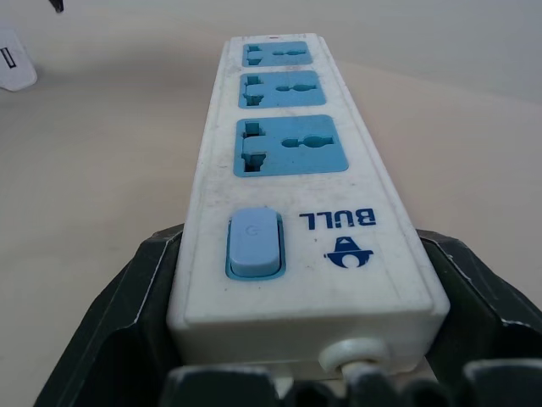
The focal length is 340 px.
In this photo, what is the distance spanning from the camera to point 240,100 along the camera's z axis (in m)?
0.127

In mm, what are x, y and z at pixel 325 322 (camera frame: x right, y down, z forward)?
(11, 23, 63)

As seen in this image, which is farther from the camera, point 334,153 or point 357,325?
point 334,153

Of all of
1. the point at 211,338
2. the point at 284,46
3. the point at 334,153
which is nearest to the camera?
the point at 211,338

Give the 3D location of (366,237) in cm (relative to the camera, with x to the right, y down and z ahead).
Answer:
(2.2, 0.7, 7.3)

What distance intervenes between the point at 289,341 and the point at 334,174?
0.143 ft

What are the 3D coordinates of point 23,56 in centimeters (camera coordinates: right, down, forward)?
(-16.2, -9.9, 22.0)

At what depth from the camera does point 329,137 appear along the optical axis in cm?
10.4

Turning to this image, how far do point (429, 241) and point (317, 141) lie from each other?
0.045 meters

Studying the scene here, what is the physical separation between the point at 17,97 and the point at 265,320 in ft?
0.831

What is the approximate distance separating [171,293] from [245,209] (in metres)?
0.024

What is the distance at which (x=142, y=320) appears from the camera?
57 millimetres

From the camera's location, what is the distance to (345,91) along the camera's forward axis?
130 millimetres

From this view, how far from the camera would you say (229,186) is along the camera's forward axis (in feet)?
0.285

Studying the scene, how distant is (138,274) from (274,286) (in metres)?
0.027

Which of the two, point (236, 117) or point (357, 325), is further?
point (236, 117)

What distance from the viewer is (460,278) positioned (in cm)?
6.4

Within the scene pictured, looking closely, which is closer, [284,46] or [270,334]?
[270,334]

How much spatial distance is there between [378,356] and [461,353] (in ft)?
0.050

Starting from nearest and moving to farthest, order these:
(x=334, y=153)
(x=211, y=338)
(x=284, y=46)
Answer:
(x=211, y=338) < (x=334, y=153) < (x=284, y=46)

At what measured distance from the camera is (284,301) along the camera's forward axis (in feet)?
0.211

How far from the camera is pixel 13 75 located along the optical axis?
22.2 centimetres

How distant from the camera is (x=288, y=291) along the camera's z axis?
65mm
